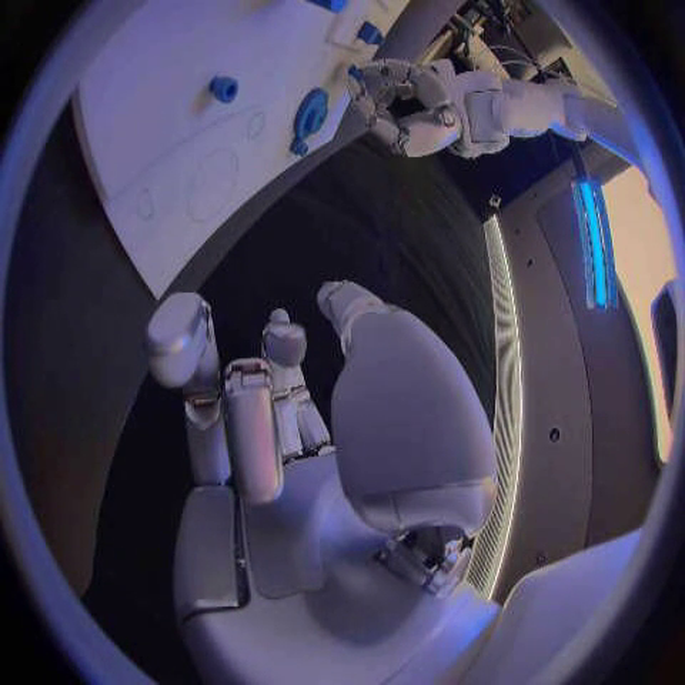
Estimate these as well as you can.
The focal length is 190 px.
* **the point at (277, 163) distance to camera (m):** 0.21
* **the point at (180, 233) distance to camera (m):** 0.13
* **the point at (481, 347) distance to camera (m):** 1.48
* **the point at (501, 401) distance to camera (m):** 1.46
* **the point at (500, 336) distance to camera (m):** 1.77
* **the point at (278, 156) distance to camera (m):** 0.20
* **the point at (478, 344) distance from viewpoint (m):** 1.45
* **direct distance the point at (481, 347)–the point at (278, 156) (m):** 1.92
